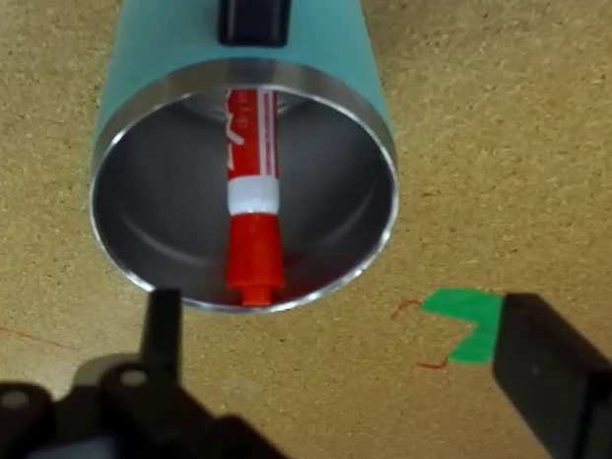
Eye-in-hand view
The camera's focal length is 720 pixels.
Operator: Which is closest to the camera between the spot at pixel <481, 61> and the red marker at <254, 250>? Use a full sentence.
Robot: Of the spot at pixel <481, 61> and the red marker at <254, 250>, the camera is closer to the red marker at <254, 250>.
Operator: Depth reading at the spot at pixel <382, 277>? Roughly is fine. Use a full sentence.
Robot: The spot at pixel <382, 277> sits 39 cm from the camera.
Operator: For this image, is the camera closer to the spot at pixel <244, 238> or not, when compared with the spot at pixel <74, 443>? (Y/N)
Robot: N
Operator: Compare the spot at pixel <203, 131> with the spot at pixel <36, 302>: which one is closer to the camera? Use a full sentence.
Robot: The spot at pixel <203, 131> and the spot at pixel <36, 302> differ in depth, and the closer of them is the spot at pixel <203, 131>.
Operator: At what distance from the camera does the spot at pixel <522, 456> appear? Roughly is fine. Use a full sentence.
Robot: The distance from the camera to the spot at pixel <522, 456> is 54 cm.
